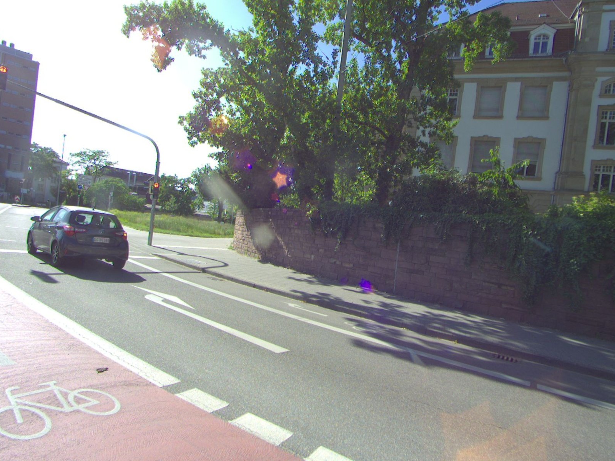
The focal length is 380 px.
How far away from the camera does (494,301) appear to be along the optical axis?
964 cm

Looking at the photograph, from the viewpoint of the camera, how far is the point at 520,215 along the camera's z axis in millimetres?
9515

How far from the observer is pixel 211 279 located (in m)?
11.5

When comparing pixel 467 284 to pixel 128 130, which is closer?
pixel 467 284

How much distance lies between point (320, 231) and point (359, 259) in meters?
1.99

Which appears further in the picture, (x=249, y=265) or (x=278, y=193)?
(x=278, y=193)

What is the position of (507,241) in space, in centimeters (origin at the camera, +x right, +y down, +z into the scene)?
(499, 28, 947)

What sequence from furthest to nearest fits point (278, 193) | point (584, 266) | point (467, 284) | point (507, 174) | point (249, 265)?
point (278, 193), point (249, 265), point (507, 174), point (467, 284), point (584, 266)

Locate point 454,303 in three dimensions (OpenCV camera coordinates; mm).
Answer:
(3978, 1911, 10228)

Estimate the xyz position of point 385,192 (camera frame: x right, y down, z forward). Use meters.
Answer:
(3.99, -1.85, 19.46)

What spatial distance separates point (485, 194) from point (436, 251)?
205 centimetres

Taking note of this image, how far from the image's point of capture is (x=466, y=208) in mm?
10703

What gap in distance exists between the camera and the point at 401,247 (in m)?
11.4

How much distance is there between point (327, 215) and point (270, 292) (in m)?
4.23

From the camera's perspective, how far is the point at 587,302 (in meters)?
8.52

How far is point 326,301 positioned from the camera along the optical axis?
9.34 m

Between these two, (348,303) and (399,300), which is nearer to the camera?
(348,303)

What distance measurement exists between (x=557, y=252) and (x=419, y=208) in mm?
3636

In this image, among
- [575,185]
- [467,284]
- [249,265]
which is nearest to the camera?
[467,284]

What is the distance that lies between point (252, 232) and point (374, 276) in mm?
8682

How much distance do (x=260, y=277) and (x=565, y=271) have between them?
8.18 m

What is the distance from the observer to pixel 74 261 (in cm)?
1077

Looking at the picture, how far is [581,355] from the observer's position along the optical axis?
6901mm
